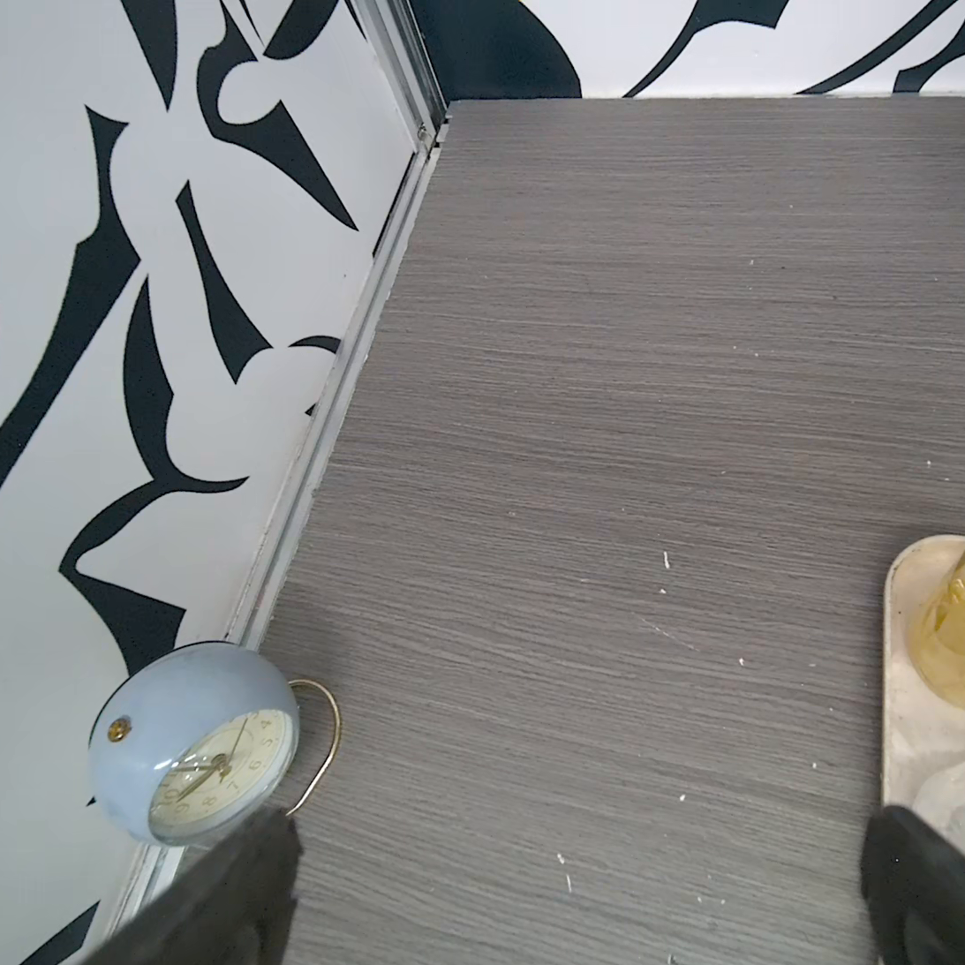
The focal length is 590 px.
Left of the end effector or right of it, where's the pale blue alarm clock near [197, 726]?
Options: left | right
left

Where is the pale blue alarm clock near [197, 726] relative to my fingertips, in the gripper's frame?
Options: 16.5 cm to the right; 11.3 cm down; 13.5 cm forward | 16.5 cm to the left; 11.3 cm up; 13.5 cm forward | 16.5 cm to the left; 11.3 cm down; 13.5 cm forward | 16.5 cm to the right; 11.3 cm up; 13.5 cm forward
16.5 cm to the left; 11.3 cm down; 13.5 cm forward

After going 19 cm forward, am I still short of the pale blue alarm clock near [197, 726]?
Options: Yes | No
No

